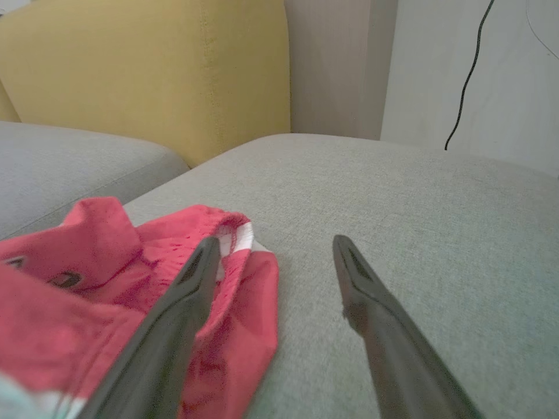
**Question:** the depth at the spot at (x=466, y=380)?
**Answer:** ~0.142 metres.

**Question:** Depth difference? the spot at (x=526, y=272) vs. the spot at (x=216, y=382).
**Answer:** ~0.090 metres.

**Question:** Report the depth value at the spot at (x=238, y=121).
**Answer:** ~0.614 metres.

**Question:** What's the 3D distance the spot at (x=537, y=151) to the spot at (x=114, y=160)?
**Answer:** ~1.013 metres.

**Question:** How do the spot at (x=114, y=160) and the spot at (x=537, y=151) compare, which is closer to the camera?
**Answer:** The spot at (x=114, y=160).

